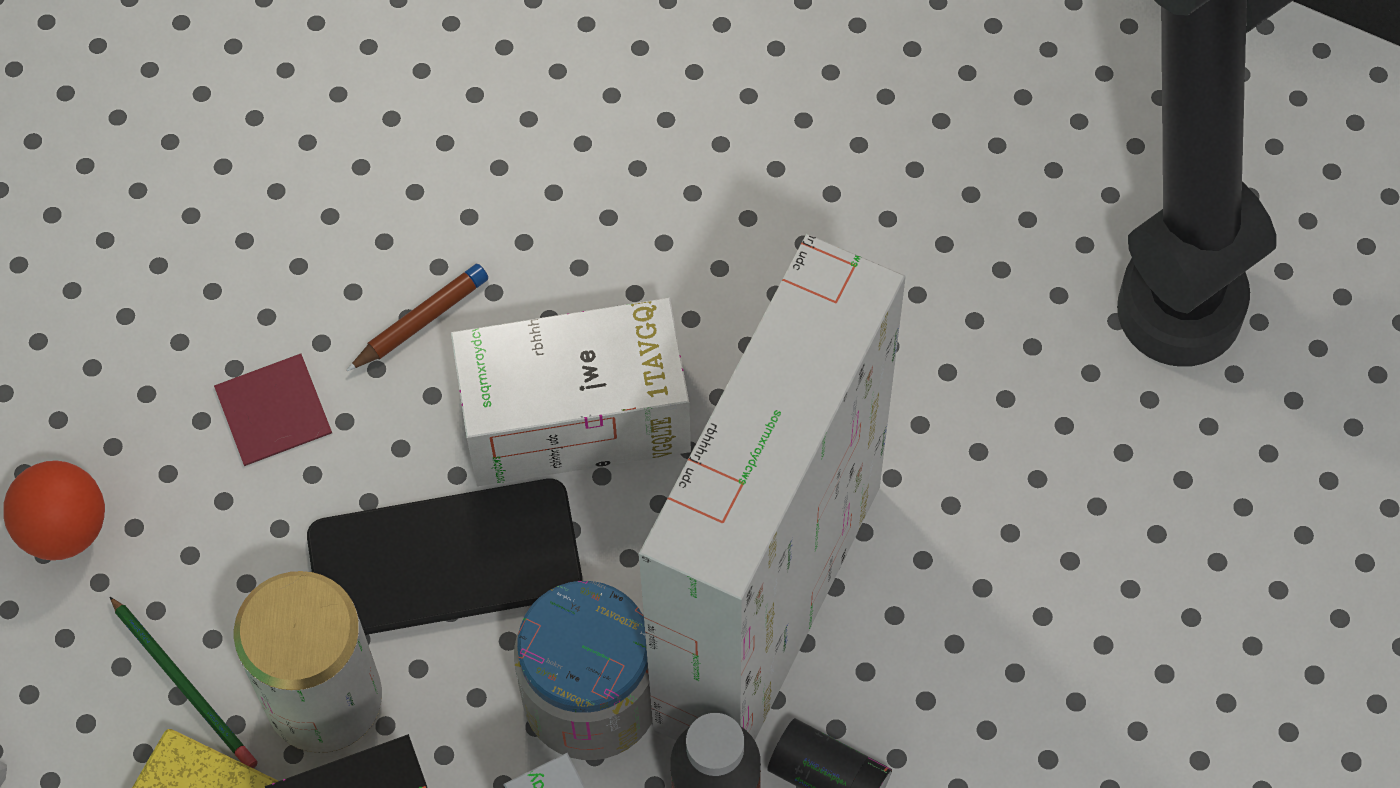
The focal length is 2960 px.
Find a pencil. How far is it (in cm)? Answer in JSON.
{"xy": [184, 684], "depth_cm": 166.6}
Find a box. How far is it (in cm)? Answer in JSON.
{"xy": [771, 493], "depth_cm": 141.2}
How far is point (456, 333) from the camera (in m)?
1.68
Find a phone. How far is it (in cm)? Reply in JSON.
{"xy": [449, 554], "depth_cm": 169.4}
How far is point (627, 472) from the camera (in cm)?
172.3
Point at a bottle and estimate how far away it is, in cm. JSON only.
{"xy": [715, 755], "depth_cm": 152.3}
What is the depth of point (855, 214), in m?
1.79
